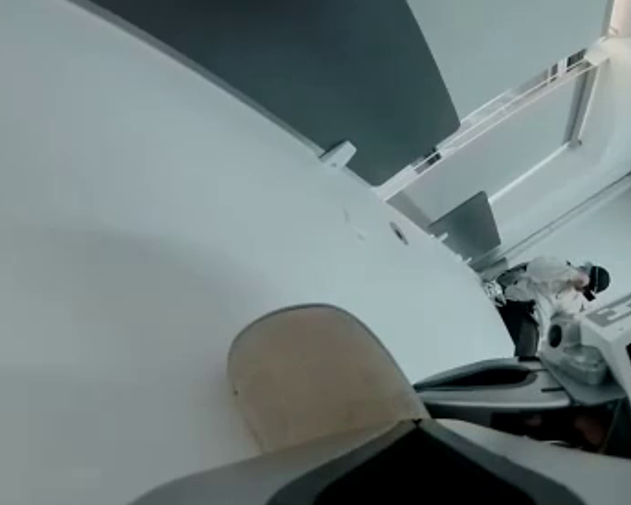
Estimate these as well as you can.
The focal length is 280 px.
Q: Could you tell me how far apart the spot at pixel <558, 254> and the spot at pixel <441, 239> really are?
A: 2193 mm
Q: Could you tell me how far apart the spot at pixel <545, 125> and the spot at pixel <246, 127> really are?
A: 1365 mm
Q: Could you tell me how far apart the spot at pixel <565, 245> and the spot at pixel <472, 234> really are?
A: 2042 mm
